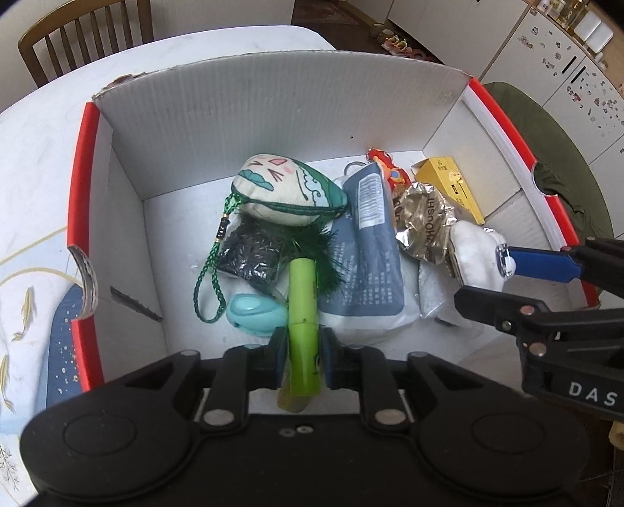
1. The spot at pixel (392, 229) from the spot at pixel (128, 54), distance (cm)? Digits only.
42.5
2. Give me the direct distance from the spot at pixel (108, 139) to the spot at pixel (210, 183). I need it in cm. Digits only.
10.0
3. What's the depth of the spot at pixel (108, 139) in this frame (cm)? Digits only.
12.2
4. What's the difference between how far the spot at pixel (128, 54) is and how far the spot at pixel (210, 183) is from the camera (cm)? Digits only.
5.2
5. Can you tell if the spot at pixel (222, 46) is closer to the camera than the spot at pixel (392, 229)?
Nope
